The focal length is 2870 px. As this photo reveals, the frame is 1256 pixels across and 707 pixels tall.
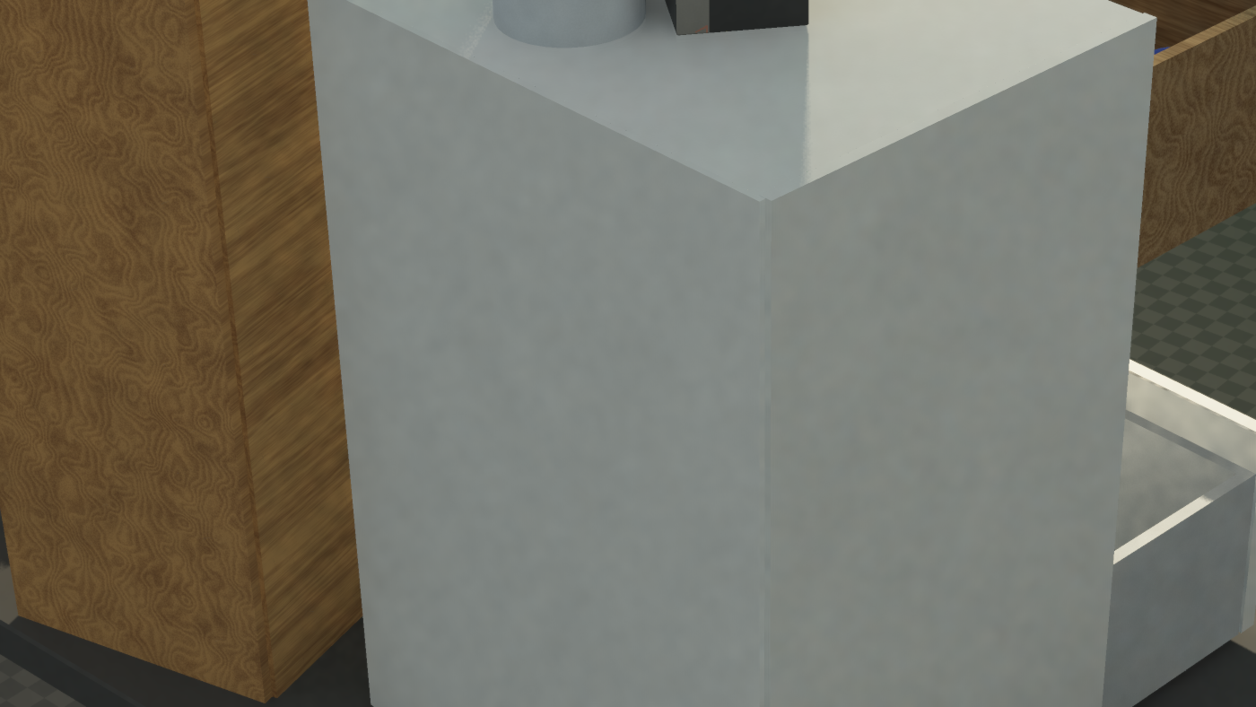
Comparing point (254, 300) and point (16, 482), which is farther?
point (16, 482)

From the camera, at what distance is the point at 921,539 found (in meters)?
1.444

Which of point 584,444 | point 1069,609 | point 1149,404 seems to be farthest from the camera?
point 1149,404

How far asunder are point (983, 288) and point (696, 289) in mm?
161

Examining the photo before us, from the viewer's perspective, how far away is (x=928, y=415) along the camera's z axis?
140.6 centimetres

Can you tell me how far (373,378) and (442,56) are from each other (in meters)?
0.236

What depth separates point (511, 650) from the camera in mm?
1571

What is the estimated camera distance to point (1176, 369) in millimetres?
3205

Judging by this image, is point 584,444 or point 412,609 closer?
point 584,444

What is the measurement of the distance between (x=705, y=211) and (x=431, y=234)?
226mm

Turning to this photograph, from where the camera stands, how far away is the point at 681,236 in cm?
131.4

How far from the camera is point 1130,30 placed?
55.09 inches

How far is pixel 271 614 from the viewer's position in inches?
66.89

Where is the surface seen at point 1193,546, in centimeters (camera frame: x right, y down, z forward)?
(32.8, 11.2, 166.7)

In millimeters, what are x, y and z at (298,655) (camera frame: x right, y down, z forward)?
(-199, 183, 1738)

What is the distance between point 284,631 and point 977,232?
1.813ft

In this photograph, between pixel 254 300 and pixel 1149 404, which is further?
pixel 1149 404

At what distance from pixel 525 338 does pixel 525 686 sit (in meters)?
0.231

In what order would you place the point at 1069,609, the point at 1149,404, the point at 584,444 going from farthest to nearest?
the point at 1149,404
the point at 1069,609
the point at 584,444

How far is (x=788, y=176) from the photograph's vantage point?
1281 mm

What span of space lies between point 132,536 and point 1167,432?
2.041 ft

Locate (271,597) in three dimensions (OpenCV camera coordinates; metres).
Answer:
(-0.210, 0.144, 1.694)

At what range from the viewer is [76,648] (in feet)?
5.824
